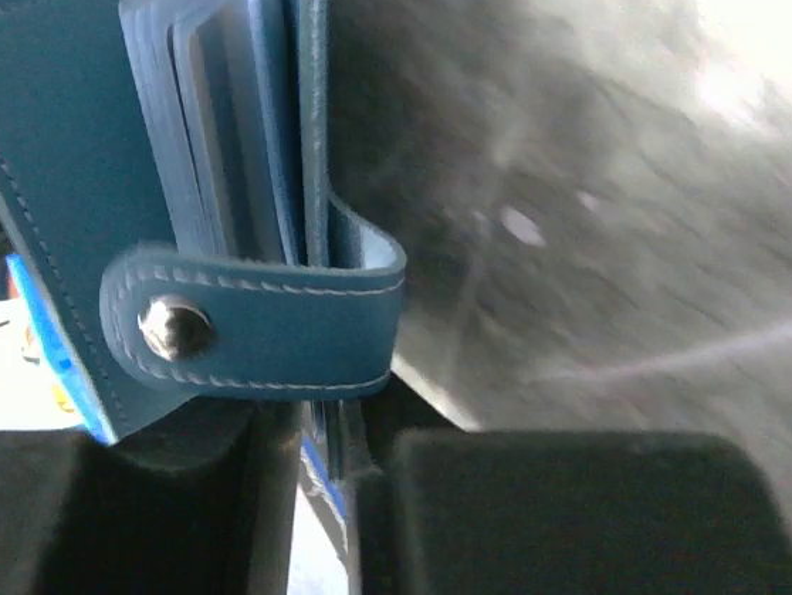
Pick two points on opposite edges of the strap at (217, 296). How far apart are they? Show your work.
Physical size ~ 4.0 cm
Endpoints: (100, 294), (400, 301)
Size in pixels = sqrt((400 - 100)**2 + (301 - 294)**2) = 300 px
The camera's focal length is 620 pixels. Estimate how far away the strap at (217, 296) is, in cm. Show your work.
Distance = focal length * physical size / size in pixels = 620 * 4.0 / 300 = 8.3 cm
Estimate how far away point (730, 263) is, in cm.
6.8
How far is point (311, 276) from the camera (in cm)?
8.2
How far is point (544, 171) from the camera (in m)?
0.09
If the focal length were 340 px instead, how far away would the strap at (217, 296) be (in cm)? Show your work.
Distance = focal length * physical size / size in pixels = 340 * 4.0 / 300 = 4.5 cm
